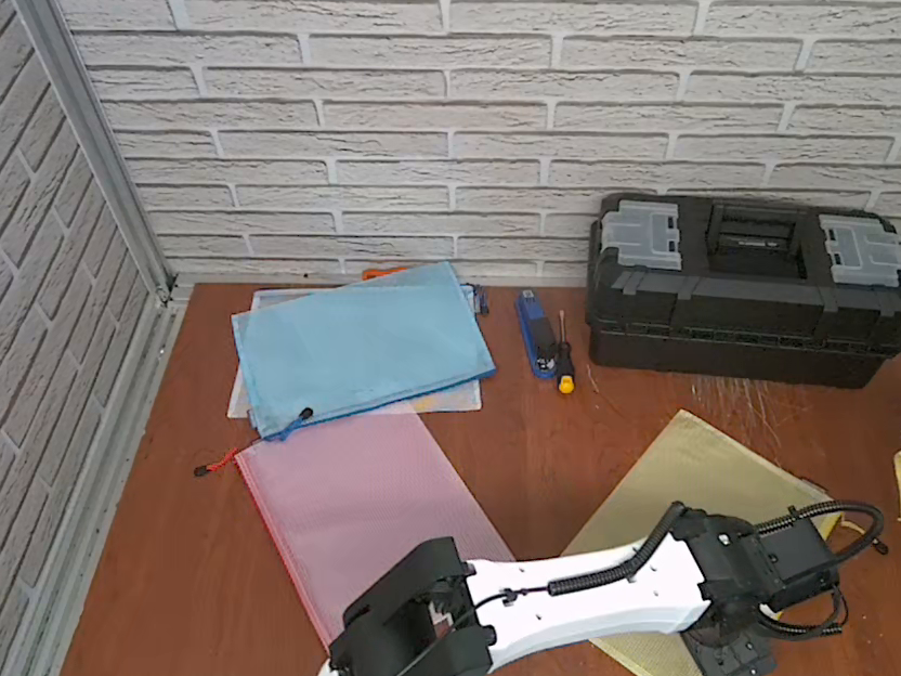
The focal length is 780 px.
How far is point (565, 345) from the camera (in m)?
1.14
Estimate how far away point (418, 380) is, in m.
1.10
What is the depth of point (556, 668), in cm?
86.4
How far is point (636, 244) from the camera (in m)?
1.03
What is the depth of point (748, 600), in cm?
56.9
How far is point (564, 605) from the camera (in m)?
0.52
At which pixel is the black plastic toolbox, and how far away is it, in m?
(765, 290), 0.998 m
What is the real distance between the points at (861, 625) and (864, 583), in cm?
5.3
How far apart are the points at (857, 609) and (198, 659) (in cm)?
75.3
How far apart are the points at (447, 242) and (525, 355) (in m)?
0.22
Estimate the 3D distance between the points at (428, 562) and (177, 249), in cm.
89.5
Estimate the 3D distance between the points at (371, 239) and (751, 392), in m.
0.61
